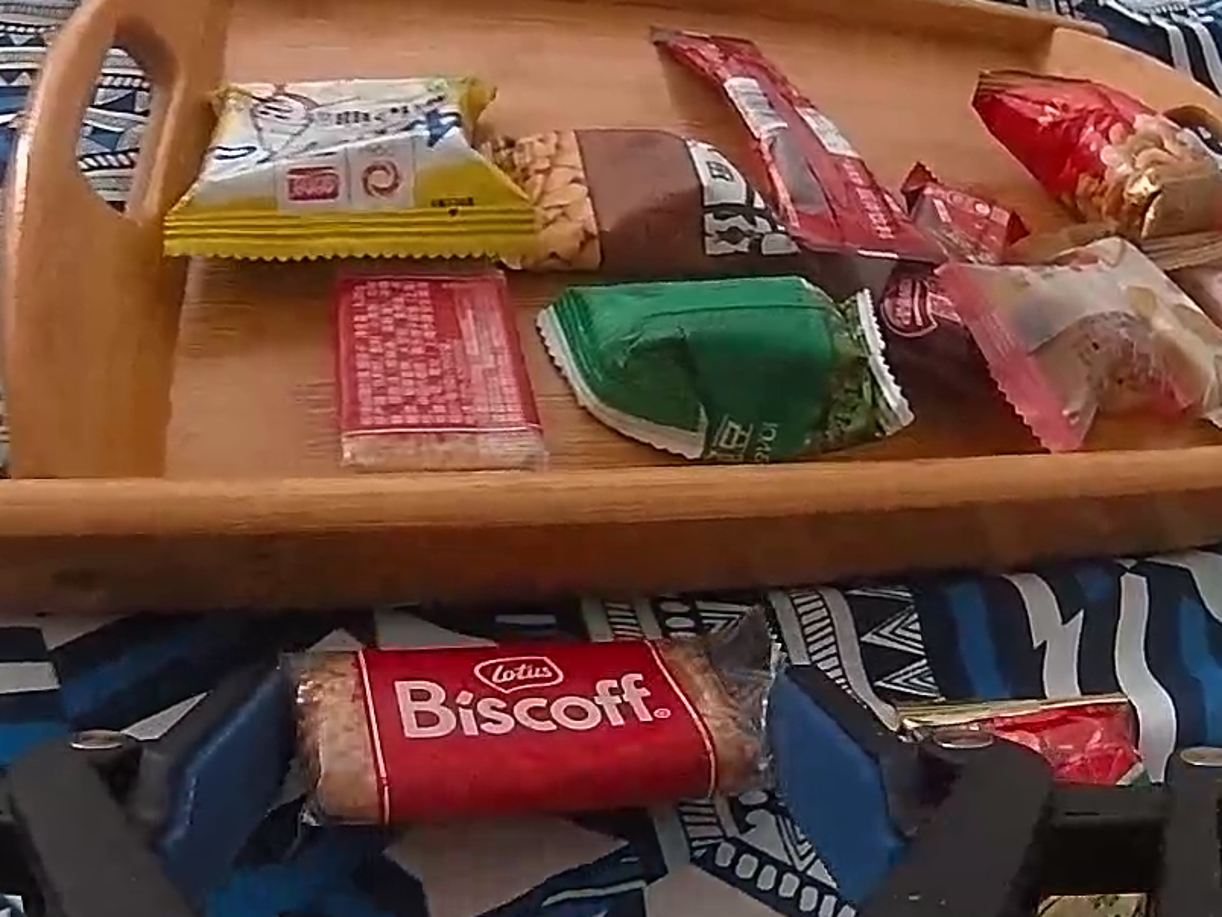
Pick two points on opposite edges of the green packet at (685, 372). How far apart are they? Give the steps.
Actual size: about 5.8 cm
Edges: (565, 379), (884, 362)
Apparent size = sqrt((884 - 565)^2 + (379 - 362)^2) = 319 px
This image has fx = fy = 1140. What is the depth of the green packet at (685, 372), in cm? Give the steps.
Depth = focal length * actual size / apparent size = 1140 * 5.8 / 319 = 20.7 cm
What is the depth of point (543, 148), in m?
0.262
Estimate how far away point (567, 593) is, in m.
0.182
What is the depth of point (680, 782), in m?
0.141
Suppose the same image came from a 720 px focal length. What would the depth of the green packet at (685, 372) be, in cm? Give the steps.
Depth = focal length * actual size / apparent size = 720 * 5.8 / 319 = 13.1 cm
